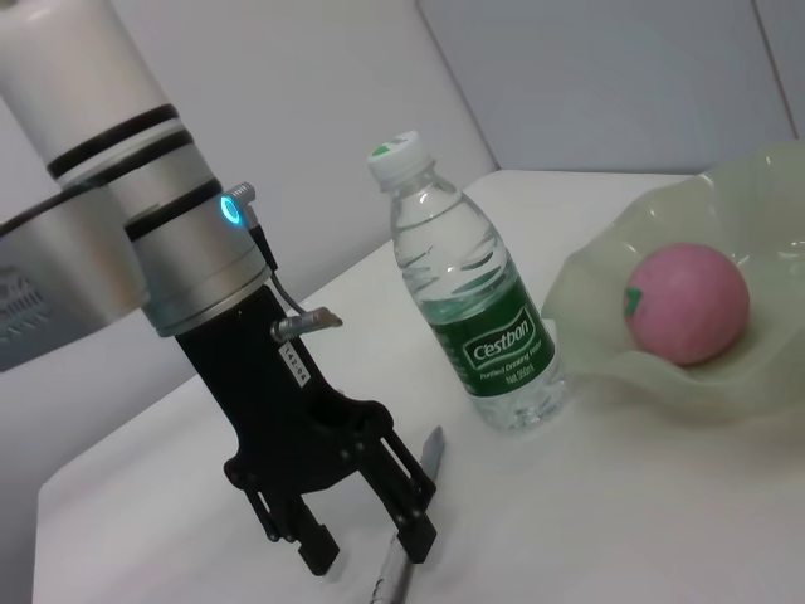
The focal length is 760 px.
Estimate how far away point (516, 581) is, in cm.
35.4
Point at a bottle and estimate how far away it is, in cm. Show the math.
Location: (476, 296)
Endpoints: (385, 143), (545, 418)
Apparent span = sqrt((545 - 385)^2 + (418 - 143)^2) = 318 px
Real span ≈ 18.2 cm
Depth = focal length * real span / apparent span = 760 * 18.2 / 318 = 43.5 cm
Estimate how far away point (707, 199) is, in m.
0.479
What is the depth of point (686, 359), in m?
0.404
